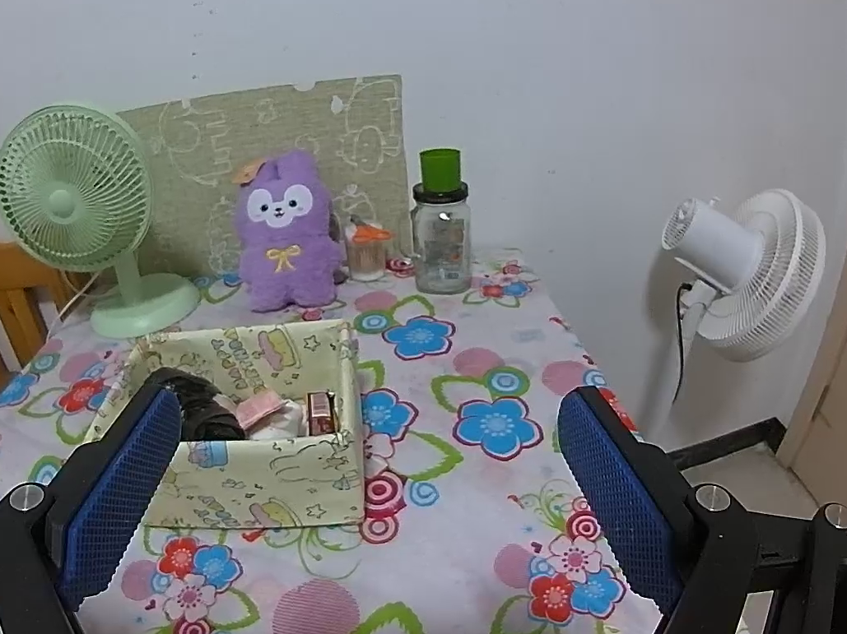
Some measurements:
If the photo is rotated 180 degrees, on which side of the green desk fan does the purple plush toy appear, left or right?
left
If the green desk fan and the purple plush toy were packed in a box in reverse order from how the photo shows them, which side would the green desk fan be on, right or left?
right
